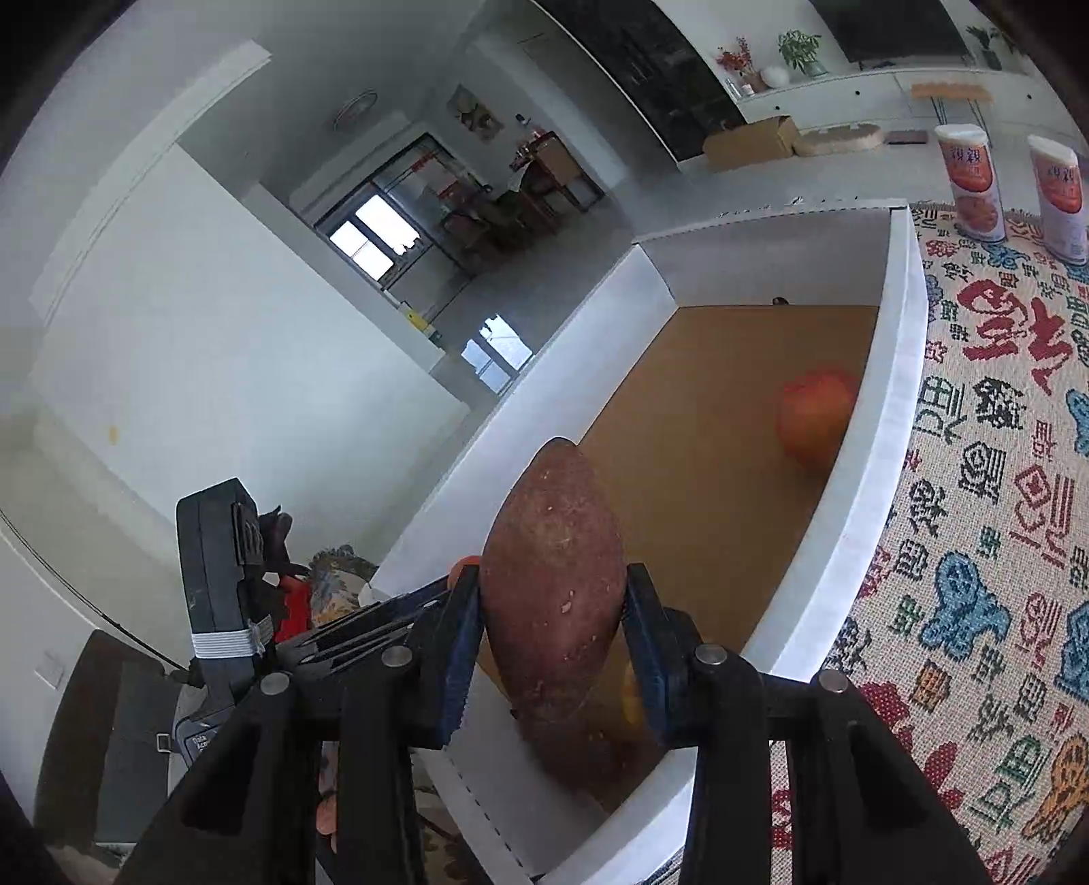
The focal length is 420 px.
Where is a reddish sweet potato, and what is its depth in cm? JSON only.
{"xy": [553, 554], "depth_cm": 10.0}
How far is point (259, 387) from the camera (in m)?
1.547
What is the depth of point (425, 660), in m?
0.077
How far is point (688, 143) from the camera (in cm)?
237.0
